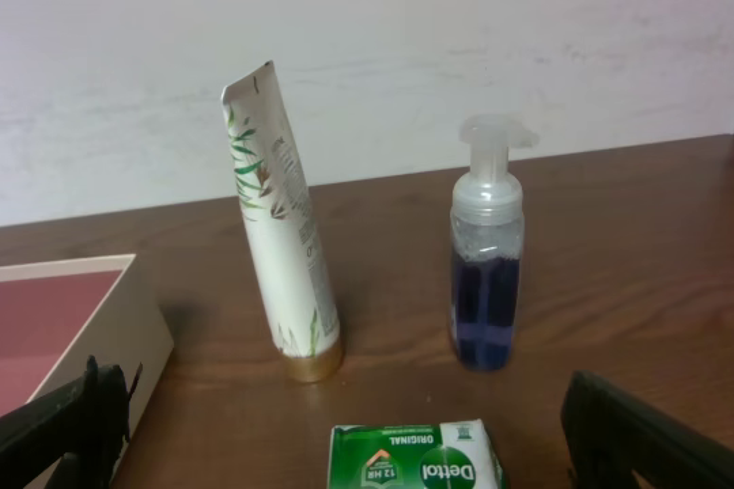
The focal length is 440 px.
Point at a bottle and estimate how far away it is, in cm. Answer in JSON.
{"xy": [488, 192], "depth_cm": 25.7}
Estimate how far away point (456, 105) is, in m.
0.570
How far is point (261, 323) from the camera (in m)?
0.379
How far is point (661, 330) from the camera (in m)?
0.318
